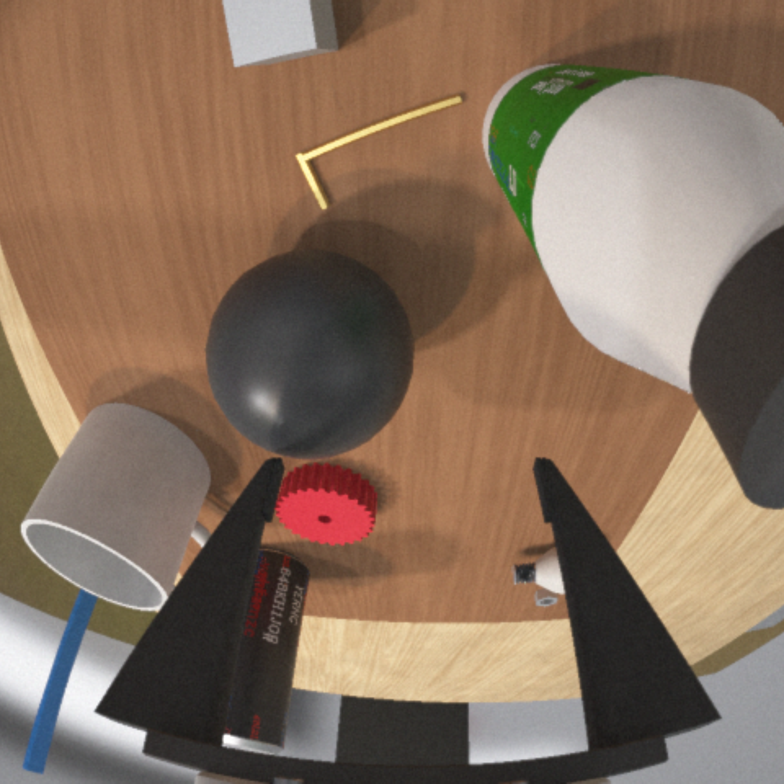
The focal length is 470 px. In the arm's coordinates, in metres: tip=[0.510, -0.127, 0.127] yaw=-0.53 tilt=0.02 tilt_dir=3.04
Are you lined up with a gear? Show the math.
Gear: at (327, 503)
Where the gripper would land: (413, 338)
Offset right in the picture ≈ -0.043 m
Offset up in the picture ≈ -0.088 m
Picture right, in the arm's axes = (cos(yaw), sin(yaw)) = (cos(-0.53), sin(-0.53)) = (0.863, -0.506)
Picture up, in the arm's axes = (-sin(yaw), cos(yaw)) = (0.506, 0.863)
Move = offset right × picture right + offset up × picture up = -0.043 × (0.863, -0.506) + (-0.088) × (0.506, 0.863) = (-0.082, -0.054) m
Target = tip + move = (0.510, -0.127) + (-0.082, -0.054) = (0.428, -0.181) m
Distance to move = √((-0.082)² + (-0.054)²) = 0.098 m
Lined up (within 0.02 m)? 0.098 ≥ 0.02, so no
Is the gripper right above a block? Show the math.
Block: at (278, 30)
Where the gripper would land: (413, 338)
Offset right in the picture ≈ -0.031 m
Offset up in the picture ≈ 0.113 m
Picture right, in the arm's axes = (cos(yaw), sin(yaw)) = (cos(-0.53), sin(-0.53)) = (0.863, -0.506)
Picture up, in the arm's axes = (-sin(yaw), cos(yaw)) = (0.506, 0.863)
Move = offset right × picture right + offset up × picture up = -0.031 × (0.863, -0.506) + 0.113 × (0.506, 0.863) = (0.030, 0.113) m
Target = tip + move = (0.510, -0.127) + (0.030, 0.113) = (0.540, -0.014) m
Distance to move = √(0.030² + 0.113²) = 0.117 m
Lined up (within 0.02 m)? 0.117 ≥ 0.02, so no
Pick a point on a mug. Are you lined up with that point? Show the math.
Mug: at (121, 507)
Where the gripper would land: (413, 338)
Offset right in the picture ≈ -0.127 m
Offset up in the picture ≈ -0.049 m
Picture right, in the arm's axes = (cos(yaw), sin(yaw)) = (cos(-0.53), sin(-0.53)) = (0.863, -0.506)
Picture up, in the arm's axes = (-sin(yaw), cos(yaw)) = (0.506, 0.863)
Move = offset right × picture right + offset up × picture up = -0.127 × (0.863, -0.506) + (-0.049) × (0.506, 0.863) = (-0.134, 0.022) m
Target = tip + move = (0.510, -0.127) + (-0.134, 0.022) = (0.376, -0.105) m
Distance to move = √((-0.134)² + 0.022²) = 0.136 m
Lined up (within 0.02 m)? 0.136 ≥ 0.02, so no
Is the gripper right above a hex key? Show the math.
Hex key: at (363, 134)
Where the gripper would land: (413, 338)
Offset right in the picture ≈ -0.015 m
Offset up in the picture ≈ 0.079 m
Picture right, in the arm's axes = (cos(yaw), sin(yaw)) = (cos(-0.53), sin(-0.53)) = (0.863, -0.506)
Picture up, in the arm's axes = (-sin(yaw), cos(yaw)) = (0.506, 0.863)
Move = offset right × picture right + offset up × picture up = -0.015 × (0.863, -0.506) + 0.079 × (0.506, 0.863) = (0.027, 0.076) m
Target = tip + move = (0.510, -0.127) + (0.027, 0.076) = (0.537, -0.051) m
Distance to move = √(0.027² + 0.076²) = 0.081 m
Lined up (within 0.02 m)? 0.081 ≥ 0.02, so no
